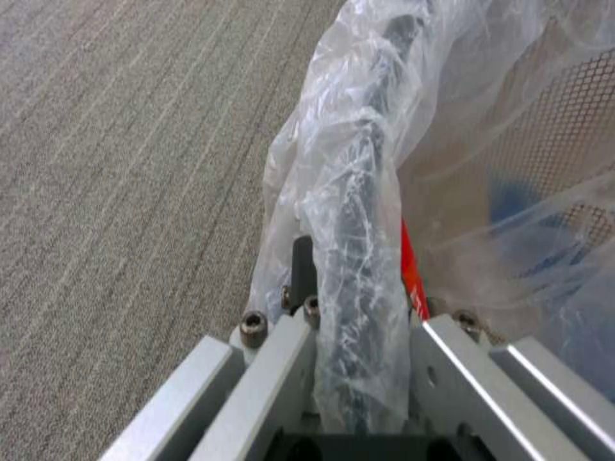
As far as I can tell, point (x=241, y=226) is 53.9 centimeters from the camera.
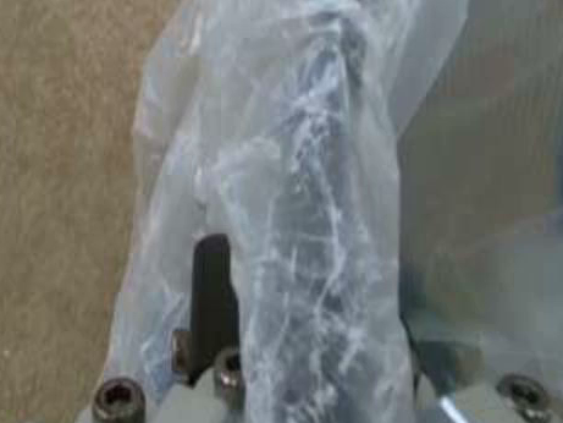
As far as I can tell, point (x=79, y=205) is 38.9 centimeters from the camera.
